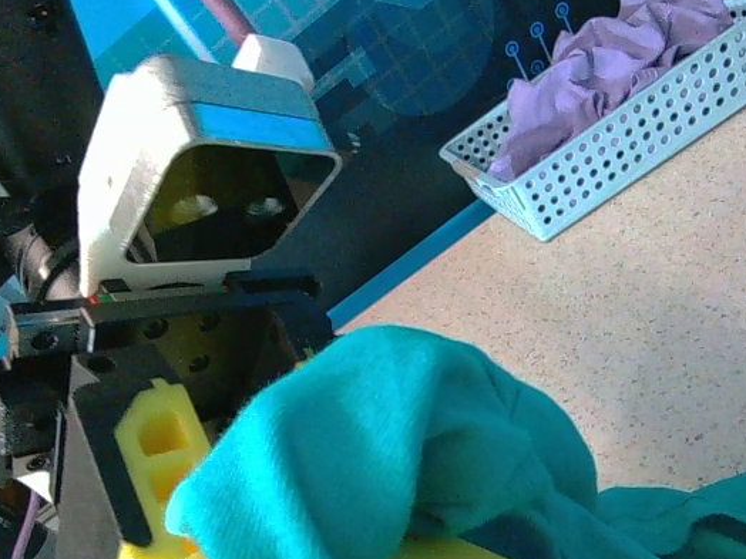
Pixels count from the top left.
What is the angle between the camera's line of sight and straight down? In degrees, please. 64°.
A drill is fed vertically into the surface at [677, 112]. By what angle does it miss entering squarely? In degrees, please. 86°.
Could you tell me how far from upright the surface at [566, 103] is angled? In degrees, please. 35°.
